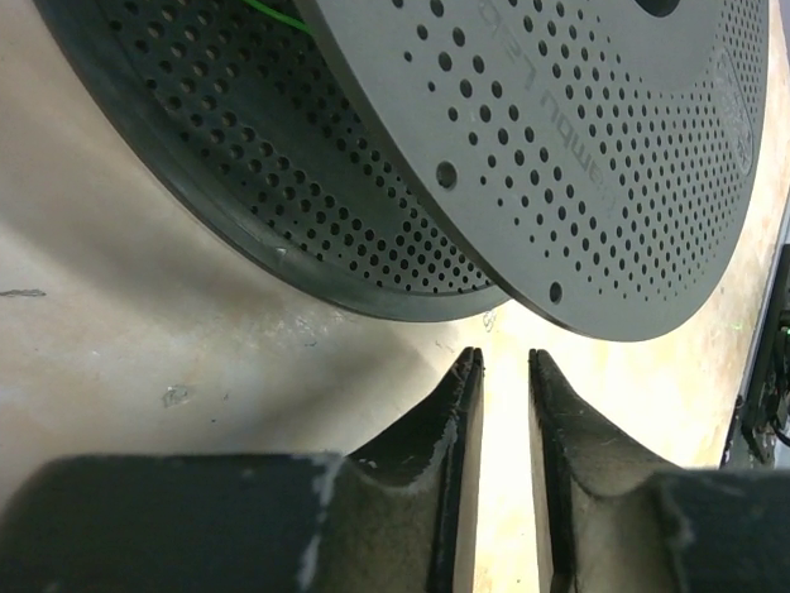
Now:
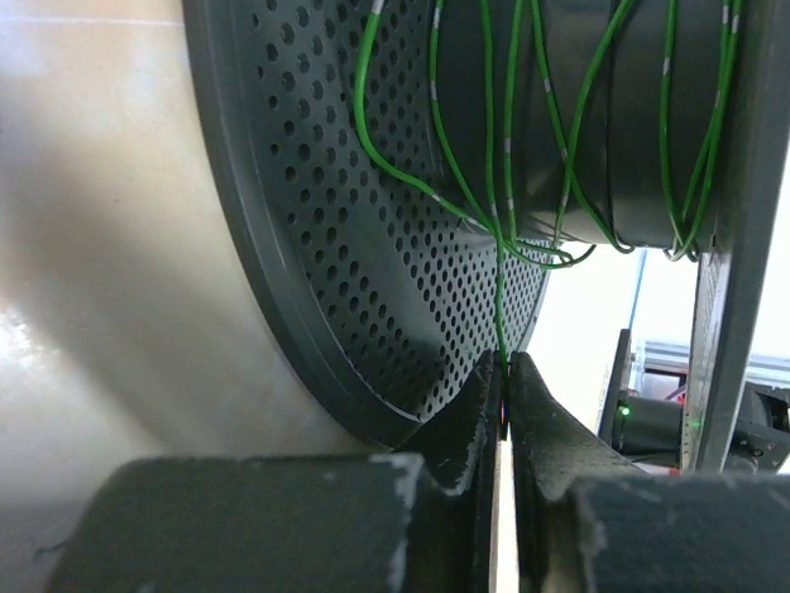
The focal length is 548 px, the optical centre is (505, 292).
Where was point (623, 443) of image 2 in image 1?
[789, 365]
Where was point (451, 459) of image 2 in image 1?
on the gripper
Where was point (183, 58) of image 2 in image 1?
out of view
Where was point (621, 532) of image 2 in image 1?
on the gripper
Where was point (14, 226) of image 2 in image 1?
out of view
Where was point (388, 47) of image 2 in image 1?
out of view
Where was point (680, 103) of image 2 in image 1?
out of view
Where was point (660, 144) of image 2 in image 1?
out of view
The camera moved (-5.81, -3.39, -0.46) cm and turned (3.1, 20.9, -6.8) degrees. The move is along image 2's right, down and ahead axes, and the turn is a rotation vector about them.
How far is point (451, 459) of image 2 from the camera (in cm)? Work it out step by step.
Same point in image 1: it moves with the camera, so can't triangulate
Depth ≈ 7.6 cm
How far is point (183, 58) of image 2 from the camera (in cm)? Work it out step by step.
Same point in image 1: out of view, so can't triangulate
Depth ≈ 6.7 cm
